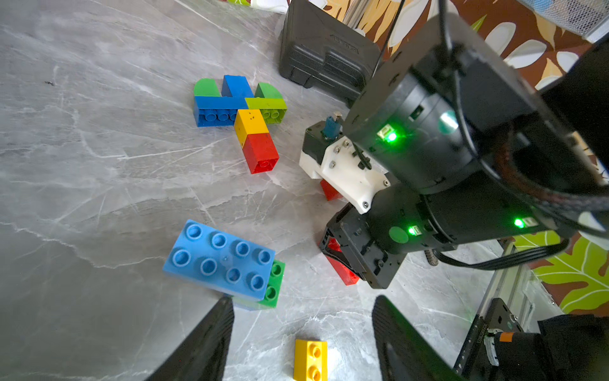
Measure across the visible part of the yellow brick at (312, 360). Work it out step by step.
Physical size: about 3.2 cm
Endpoints: (294, 360), (327, 360)
Size in the image = 327 - 294 = 33 px
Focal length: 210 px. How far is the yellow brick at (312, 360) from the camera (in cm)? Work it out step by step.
Distance from the camera = focal length * physical size / size in the image = 210 * 3.2 / 33 = 20.4 cm
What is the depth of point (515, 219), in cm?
11.4
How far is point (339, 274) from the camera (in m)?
0.279
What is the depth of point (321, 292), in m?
0.260
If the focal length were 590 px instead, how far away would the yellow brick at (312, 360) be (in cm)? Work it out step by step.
Distance from the camera = focal length * physical size / size in the image = 590 * 3.2 / 33 = 57.2 cm
